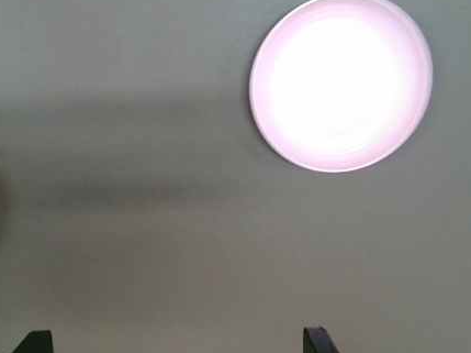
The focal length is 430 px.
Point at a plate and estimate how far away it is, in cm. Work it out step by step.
Location: (341, 75)
Endpoints: (250, 82), (430, 82)
Apparent span = 430 - 250 = 180 px
Actual span ≈ 19.8 cm
Depth = focal length · actual span / apparent span = 430 · 19.8 / 180 = 47.3 cm
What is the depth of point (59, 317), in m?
0.61
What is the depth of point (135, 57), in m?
0.50
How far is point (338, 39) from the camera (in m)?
0.47
